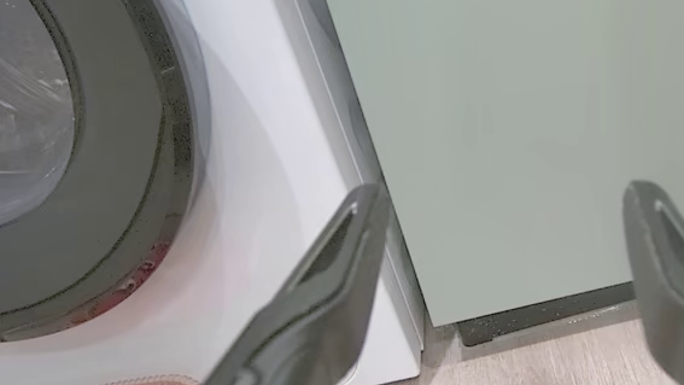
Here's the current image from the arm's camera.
Work out how far the white washing machine seen at (x=238, y=71) is from the camera's viewpoint.
approx. 50.5cm
From this vantage point, how far off is the surface at (x=304, y=82)?
approx. 50.6cm
Give me the depth of the surface at (x=33, y=75).
approx. 56.0cm
How far does the camera sit from the surface at (x=428, y=379)?
approx. 72.6cm
I'm checking: the surface at (x=139, y=42) further than 30cm from the camera?
yes
How far do you reckon the surface at (x=115, y=33) is from the white washing machine seen at (x=238, y=71)?
approx. 8.7cm
